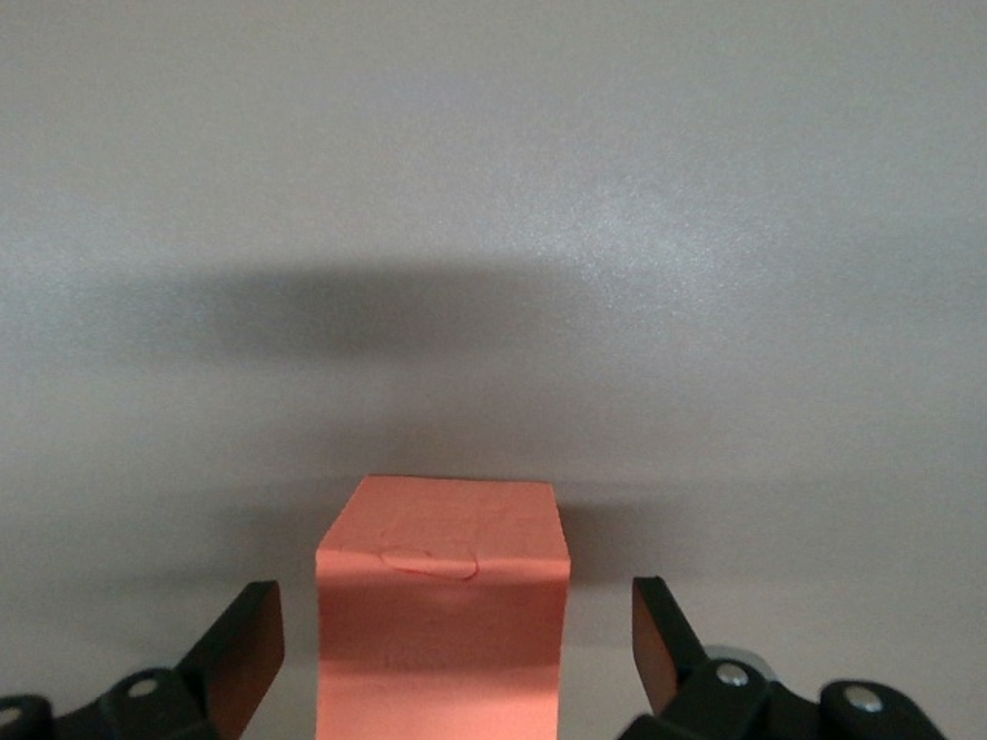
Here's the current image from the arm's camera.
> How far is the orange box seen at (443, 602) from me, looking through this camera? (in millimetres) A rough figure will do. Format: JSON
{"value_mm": 148}
